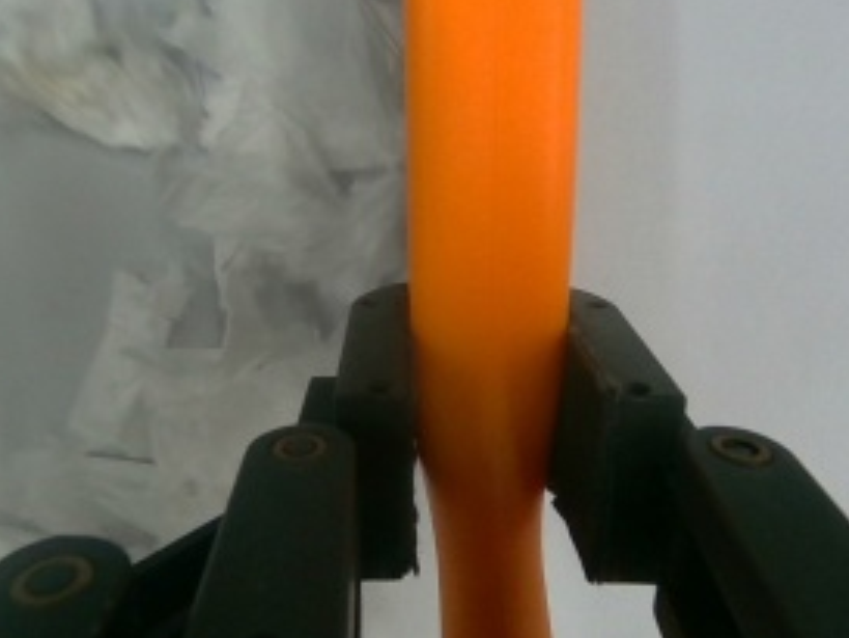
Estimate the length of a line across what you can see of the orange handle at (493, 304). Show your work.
Actual span ~ 2.1 cm
Edge pixels: (412, 304), (567, 304)
Span in the image = 567 - 412 = 155 px
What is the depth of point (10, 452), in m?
0.156
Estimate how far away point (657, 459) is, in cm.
7.6
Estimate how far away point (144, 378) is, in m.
0.158
